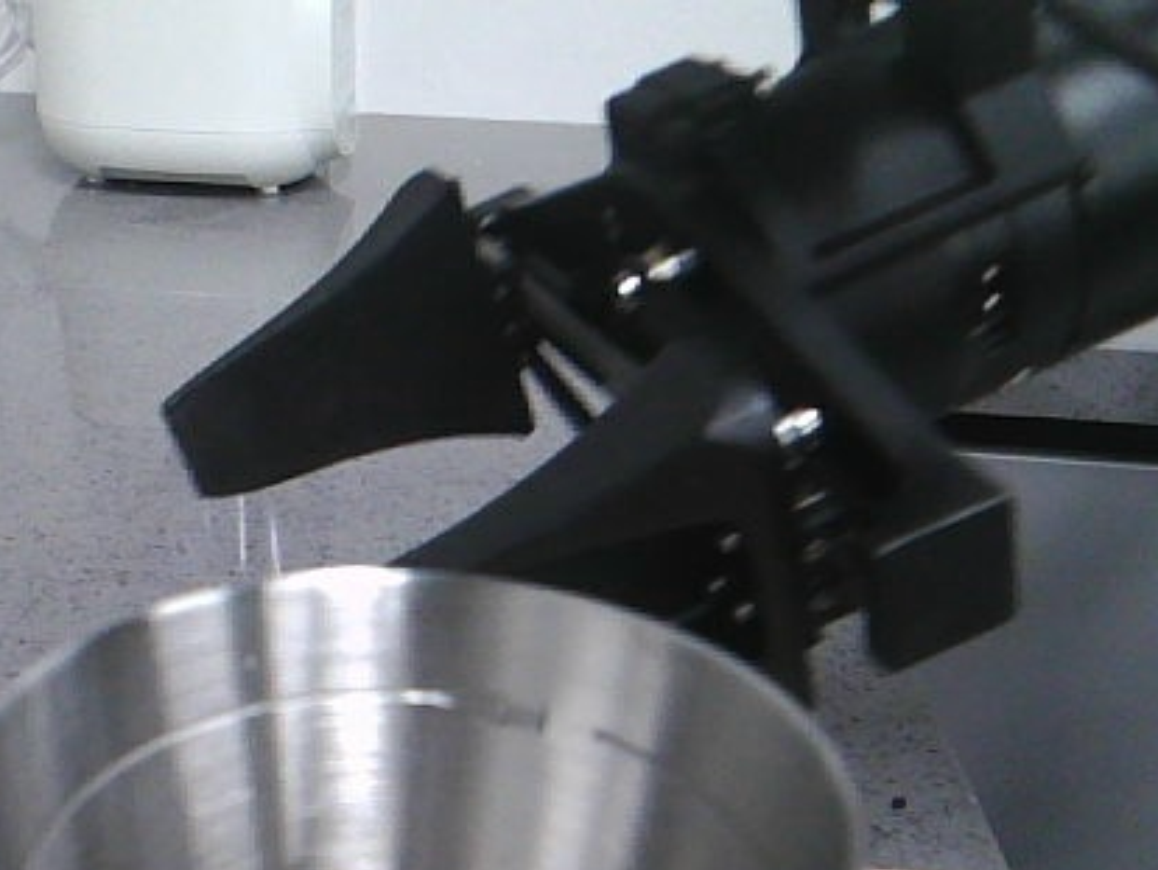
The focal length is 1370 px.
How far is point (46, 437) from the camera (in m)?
0.56
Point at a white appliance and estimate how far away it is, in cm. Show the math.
Position in the image: (194, 85)
Opposite edges: (37, 95), (353, 95)
Apparent size = 353 − 37 = 316 px
Actual size ≈ 21.2 cm
Distance = focal length × actual size ÷ apparent size = 1370 × 21.2 ÷ 316 = 91.9 cm
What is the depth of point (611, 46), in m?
1.20
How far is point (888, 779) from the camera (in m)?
0.37
